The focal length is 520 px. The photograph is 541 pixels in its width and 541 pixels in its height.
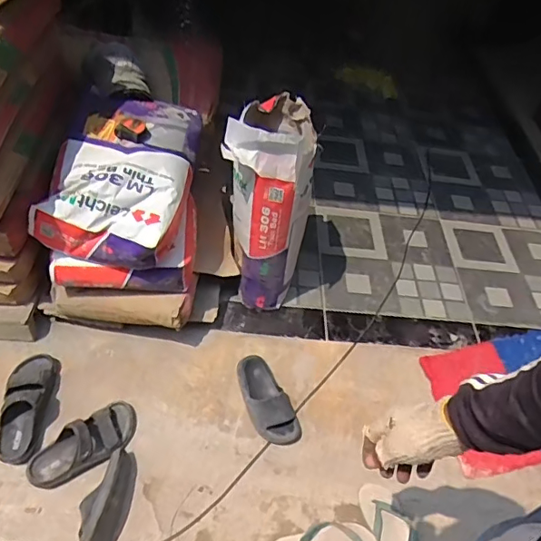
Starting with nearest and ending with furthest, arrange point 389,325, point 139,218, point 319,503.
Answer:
point 139,218, point 319,503, point 389,325

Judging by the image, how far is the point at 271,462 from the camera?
1.472 meters

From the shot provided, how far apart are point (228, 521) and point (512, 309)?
49.40 inches

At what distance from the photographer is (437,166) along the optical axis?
2357 millimetres

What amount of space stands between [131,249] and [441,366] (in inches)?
42.18

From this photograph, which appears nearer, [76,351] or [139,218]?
[139,218]

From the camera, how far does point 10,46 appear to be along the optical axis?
1095mm

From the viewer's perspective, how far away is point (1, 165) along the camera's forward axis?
121.4cm

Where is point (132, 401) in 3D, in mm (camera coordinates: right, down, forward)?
(-400, 378, 1498)

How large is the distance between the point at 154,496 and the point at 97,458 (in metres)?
0.183

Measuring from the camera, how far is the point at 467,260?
2075mm

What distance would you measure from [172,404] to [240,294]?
1.357ft

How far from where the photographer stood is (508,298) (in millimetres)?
1970

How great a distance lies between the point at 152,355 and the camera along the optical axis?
156.5cm

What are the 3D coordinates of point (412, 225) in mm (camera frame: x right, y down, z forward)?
(581, -185, 2129)

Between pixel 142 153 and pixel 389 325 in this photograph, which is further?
pixel 389 325

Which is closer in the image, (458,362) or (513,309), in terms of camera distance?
(458,362)

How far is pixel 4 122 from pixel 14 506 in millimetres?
944

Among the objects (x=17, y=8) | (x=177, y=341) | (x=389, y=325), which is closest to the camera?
(x=17, y=8)

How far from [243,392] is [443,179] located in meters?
1.386

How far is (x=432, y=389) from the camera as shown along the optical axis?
167.5 cm

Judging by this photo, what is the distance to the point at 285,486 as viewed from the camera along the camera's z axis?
1.449m

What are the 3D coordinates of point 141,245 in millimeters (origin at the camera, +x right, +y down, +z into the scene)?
(-320, -62, 1277)
